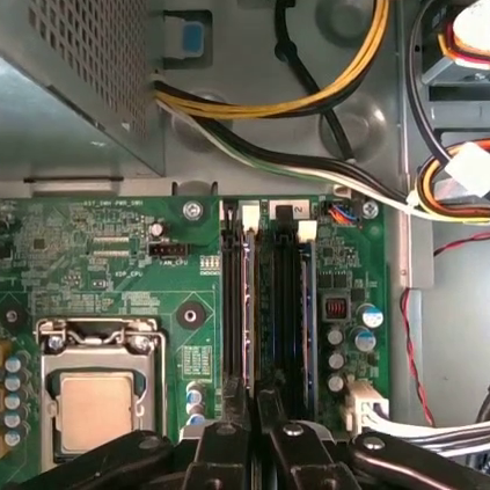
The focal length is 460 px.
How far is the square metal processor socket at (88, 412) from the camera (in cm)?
18.5
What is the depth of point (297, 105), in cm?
16.2
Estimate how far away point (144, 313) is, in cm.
18.9
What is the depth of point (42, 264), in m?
0.191
